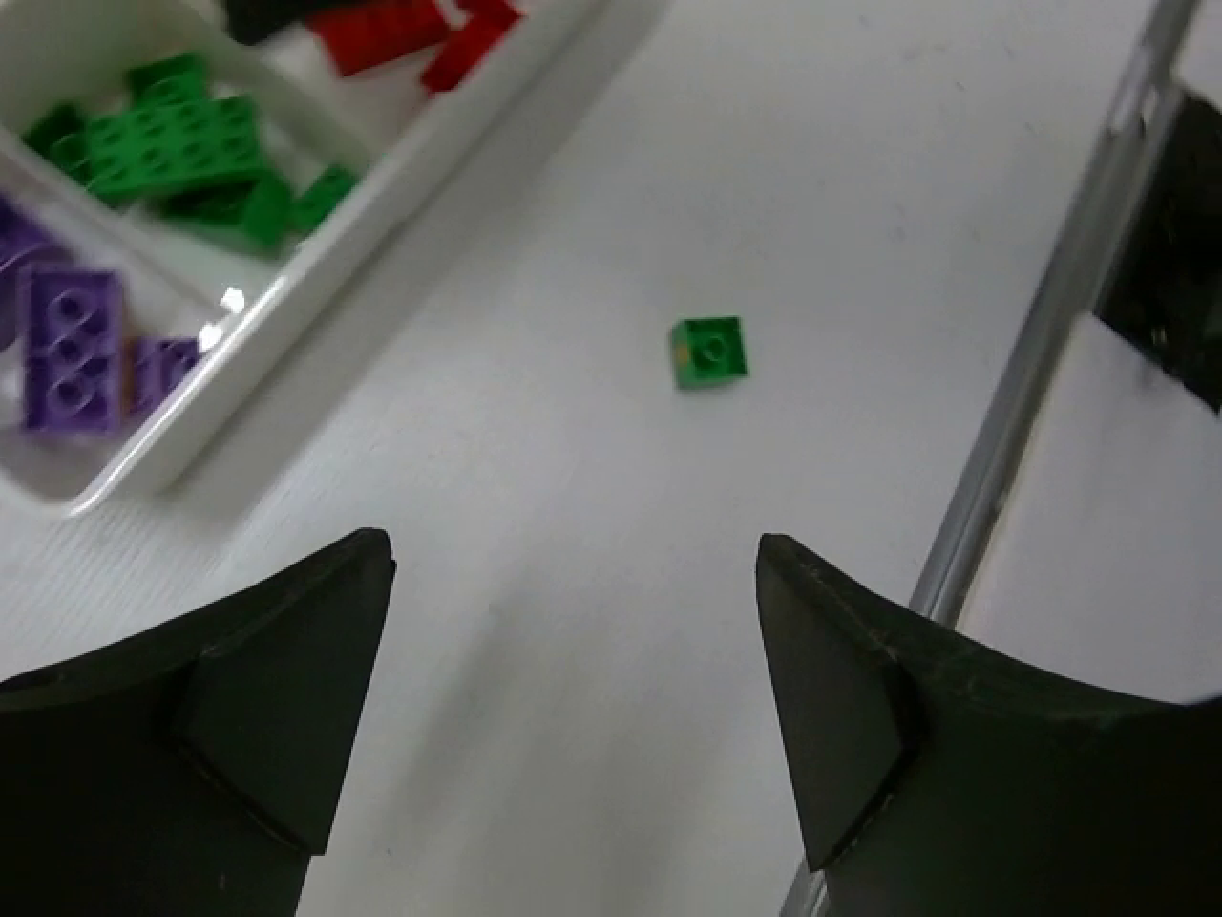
To set a sponge in the opposite half of the image from the part of the white tray at column 422, row 144, should the robot put it in the left or right half?
right
Is the part of the white tray at column 422, row 144 lost if only the right half of the frame is kept?
yes
If the picture were reflected across its vertical centre line, is the green lego at column 707, row 344 then to the left or right of the green brick at column 163, row 151?
left
If you convert top-origin pixel y to y-up coordinates using y' = height - y, which has the smaller y', the red lego at column 363, row 37 or the green lego at column 707, row 344?
the green lego
